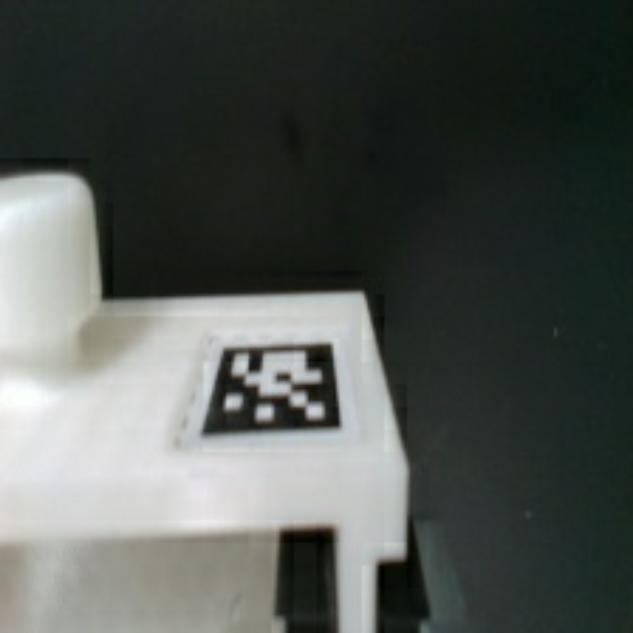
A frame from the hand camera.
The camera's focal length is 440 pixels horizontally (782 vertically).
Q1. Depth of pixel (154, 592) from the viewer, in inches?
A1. 3.9

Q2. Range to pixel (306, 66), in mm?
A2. 98

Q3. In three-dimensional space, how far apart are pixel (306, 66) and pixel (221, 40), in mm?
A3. 19

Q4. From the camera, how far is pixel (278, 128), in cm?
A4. 10.0

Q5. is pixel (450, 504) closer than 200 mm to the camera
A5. Yes

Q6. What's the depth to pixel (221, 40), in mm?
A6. 97

